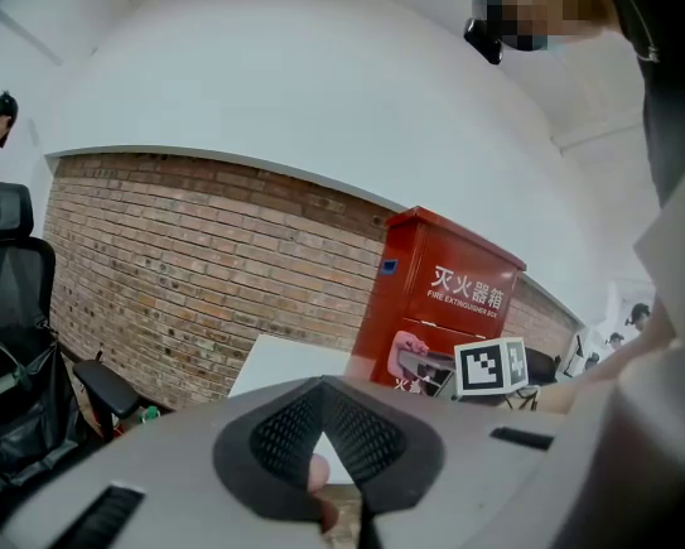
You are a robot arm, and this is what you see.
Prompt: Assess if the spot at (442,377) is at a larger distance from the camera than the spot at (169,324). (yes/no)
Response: No

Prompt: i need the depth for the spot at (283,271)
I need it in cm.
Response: 78.7cm

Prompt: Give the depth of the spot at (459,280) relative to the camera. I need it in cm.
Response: 39.0cm

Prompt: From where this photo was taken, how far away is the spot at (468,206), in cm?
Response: 82.1cm

